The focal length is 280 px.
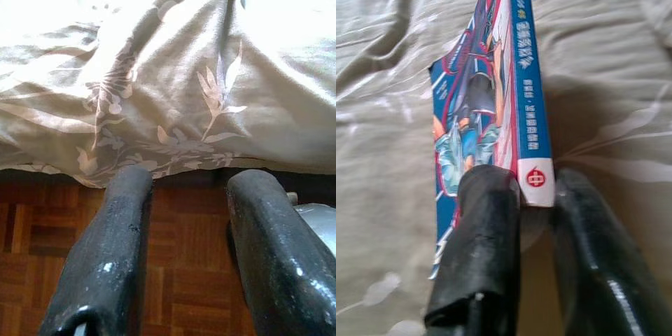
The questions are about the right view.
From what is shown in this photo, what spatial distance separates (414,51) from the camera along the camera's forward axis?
30.9 cm

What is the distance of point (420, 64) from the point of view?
299 mm

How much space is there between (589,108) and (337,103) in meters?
0.257

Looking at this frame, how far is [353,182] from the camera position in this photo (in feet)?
0.849

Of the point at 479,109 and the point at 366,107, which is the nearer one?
the point at 479,109

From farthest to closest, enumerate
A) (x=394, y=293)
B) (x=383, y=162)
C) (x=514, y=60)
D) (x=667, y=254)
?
(x=383, y=162) → (x=394, y=293) → (x=667, y=254) → (x=514, y=60)

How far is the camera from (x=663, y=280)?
16.6 centimetres

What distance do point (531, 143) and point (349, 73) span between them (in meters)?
0.299

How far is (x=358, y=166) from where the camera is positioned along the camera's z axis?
26.4 centimetres

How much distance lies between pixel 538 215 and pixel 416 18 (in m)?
0.326

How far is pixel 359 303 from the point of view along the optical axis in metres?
0.216

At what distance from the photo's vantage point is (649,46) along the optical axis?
0.227m

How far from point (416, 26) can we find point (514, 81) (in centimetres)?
26.5

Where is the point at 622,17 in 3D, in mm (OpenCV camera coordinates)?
(108, -138, 247)

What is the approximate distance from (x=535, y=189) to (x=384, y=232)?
0.184 meters

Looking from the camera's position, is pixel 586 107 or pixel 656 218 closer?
pixel 656 218

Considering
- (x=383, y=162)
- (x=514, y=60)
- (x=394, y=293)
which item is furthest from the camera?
(x=383, y=162)

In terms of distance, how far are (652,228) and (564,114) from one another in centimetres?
10.9

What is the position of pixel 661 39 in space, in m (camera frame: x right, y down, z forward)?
(0.122, -0.100, 0.208)

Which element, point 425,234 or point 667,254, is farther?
point 425,234

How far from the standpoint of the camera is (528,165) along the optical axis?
9.3 centimetres

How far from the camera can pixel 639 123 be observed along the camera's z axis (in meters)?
0.206

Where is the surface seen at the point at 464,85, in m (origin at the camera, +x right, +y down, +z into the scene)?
(-0.030, -0.062, 0.211)
